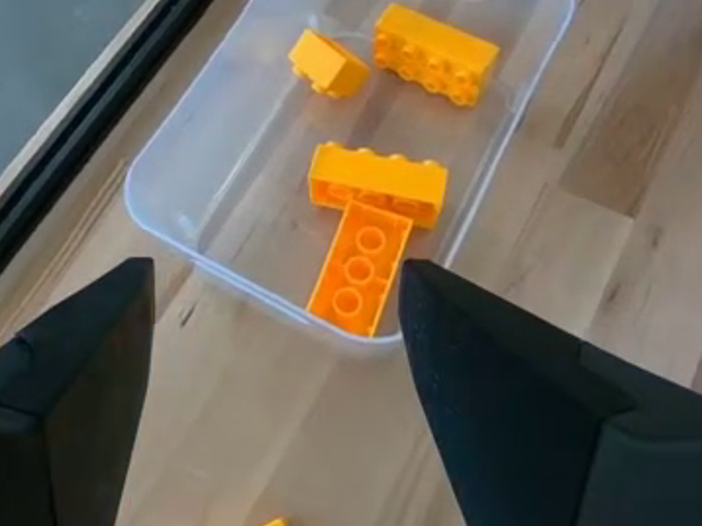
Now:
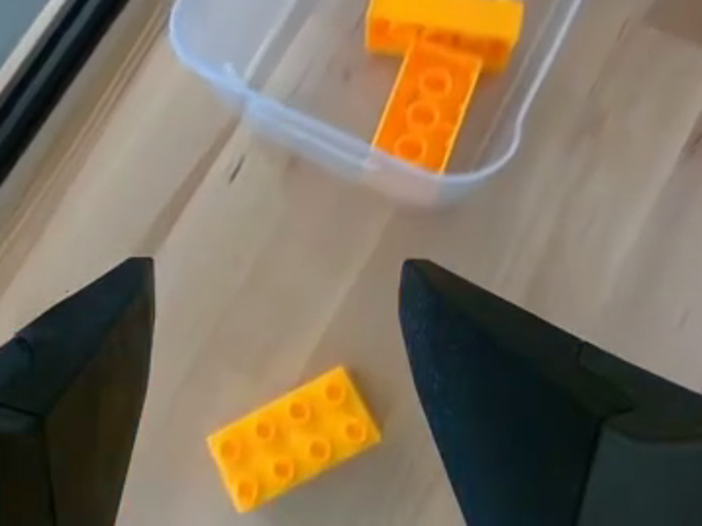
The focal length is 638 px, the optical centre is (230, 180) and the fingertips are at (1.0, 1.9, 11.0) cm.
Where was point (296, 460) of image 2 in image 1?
out of view
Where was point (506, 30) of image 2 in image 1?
[432, 195]
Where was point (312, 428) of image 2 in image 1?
out of view
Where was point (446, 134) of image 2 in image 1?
[379, 288]
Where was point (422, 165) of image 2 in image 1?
[354, 326]
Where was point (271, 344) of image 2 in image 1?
[215, 491]
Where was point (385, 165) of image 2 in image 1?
[320, 326]
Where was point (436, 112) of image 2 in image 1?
[371, 268]
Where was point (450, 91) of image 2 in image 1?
[383, 248]
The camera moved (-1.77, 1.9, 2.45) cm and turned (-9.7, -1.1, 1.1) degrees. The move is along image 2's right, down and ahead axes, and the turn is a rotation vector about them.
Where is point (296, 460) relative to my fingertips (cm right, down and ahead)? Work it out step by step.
Match in image 1: out of view, so can't triangulate
Depth by eye ≈ 25.2 cm
Right of the camera = (x - centre x) * depth / focal length = (296 - 230) * 25.2 / 638 = 2.6 cm
Down from the camera = (y - centre y) * depth / focal length = (460 - 180) * 25.2 / 638 = 11.1 cm
From the fingertips = (right, down, depth) - fingertips = (2.6, 11.1, 25.2) - (1.0, 1.9, 11.0) = (1.6, 9.2, 14.2) cm
Would closing now pinch that exact spot? no
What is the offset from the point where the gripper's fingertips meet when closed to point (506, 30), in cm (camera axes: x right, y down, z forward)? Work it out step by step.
Match in image 1: (432, 195)
Lens distortion: small
Without the rotation = (432, 195) rotated by (9.7, 1.1, -1.1) degrees = (447, 82)
Shift in x = 447 - 506 = -59 px
Pixels from centre = 447 - 230 = 217 px
Depth = (focal length * move right - pixels from centre * move ahead) / shift = (638 * (-1.77) - 217 * 2.45) / (-59) = (-1129.26 - 531.65) / (-59) = -1660.91 / (-59) = 28.2 cm
Right of the camera ≈ 12.3 cm
Down from the camera ≈ -6.7 cm
From the fingertips = (right, down, depth) - fingertips = (12.3, -6.7, 28.2) - (1.0, 1.9, 11.0) = (11.3, -8.6, 17.2) cm
Would closing now pinch that exact spot? no
